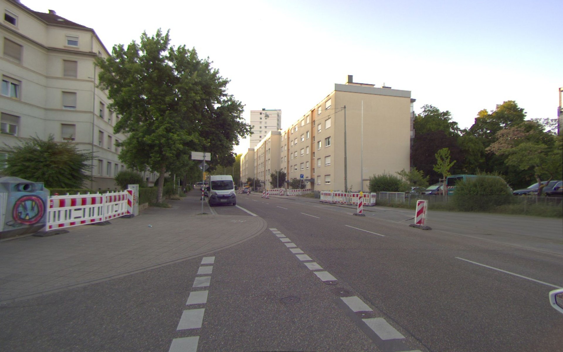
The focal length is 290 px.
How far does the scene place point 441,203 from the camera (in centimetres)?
1440

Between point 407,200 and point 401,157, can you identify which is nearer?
point 407,200

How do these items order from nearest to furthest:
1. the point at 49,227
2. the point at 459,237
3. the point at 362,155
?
the point at 49,227
the point at 459,237
the point at 362,155

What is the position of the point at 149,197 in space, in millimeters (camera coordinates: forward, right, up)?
(20705, -9640, -1346)

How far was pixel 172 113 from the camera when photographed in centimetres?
1769

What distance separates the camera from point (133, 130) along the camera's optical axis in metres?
17.9

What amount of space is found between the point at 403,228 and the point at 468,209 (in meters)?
3.23

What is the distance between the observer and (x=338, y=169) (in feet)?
137

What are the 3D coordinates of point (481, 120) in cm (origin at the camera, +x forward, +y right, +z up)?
(5079, 3475, 970)

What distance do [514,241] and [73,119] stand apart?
3449 cm

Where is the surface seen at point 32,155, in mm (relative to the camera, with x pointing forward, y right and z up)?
(15034, -13072, 1159)

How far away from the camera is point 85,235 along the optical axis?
853 cm

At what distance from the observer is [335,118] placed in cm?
4173

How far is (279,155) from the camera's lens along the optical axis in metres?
77.5

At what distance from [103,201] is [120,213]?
5.39ft

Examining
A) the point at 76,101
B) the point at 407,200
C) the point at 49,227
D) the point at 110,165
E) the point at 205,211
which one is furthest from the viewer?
the point at 110,165

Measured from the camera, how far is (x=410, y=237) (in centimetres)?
965

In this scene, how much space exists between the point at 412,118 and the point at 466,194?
114ft

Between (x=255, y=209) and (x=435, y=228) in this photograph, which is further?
(x=255, y=209)

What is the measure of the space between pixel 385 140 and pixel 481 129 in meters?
18.9

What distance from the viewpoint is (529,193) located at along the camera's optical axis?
620 inches

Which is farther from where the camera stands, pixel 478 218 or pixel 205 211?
pixel 205 211

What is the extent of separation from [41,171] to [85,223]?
7.65 meters
